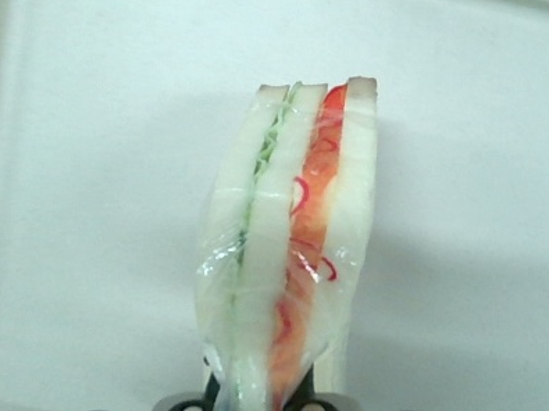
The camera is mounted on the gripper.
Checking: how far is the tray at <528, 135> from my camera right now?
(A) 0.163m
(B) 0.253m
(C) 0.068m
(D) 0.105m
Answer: B
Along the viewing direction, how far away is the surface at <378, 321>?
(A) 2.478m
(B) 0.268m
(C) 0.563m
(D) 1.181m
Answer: B
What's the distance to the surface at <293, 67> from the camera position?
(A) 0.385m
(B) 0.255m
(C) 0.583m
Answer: B
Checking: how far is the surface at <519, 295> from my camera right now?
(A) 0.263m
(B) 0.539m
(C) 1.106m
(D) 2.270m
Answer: A
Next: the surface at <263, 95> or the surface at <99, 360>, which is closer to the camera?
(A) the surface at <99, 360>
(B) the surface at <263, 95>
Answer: B
